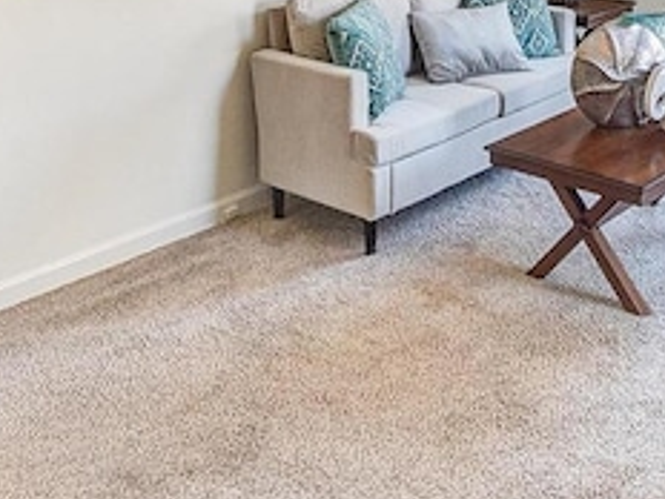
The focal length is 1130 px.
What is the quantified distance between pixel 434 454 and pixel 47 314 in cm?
150

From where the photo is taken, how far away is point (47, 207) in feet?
12.6

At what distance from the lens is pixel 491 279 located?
12.4ft

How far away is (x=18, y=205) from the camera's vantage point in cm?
376

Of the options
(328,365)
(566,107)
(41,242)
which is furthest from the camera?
(566,107)

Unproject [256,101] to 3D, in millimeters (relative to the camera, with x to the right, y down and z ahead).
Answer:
(-286, -572, 4364)

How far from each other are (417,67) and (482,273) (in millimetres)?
1213

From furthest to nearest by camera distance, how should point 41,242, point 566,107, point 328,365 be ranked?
point 566,107, point 41,242, point 328,365

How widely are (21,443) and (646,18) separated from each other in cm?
337

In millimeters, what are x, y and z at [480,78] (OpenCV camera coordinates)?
(613, -707, 4595)

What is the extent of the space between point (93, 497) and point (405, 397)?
0.83 metres

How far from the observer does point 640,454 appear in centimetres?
272

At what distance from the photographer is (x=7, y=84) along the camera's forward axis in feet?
11.9

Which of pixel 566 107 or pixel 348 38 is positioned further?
pixel 566 107

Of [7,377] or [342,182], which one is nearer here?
[7,377]

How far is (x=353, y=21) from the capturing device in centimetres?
412

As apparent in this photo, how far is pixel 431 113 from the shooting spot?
416cm

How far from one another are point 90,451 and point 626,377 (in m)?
1.42

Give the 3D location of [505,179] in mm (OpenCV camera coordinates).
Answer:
(743, -301, 4762)

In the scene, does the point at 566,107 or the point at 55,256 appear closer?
the point at 55,256

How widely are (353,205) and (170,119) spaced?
2.43 ft

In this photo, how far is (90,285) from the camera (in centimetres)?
392

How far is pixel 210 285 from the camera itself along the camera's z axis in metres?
3.87
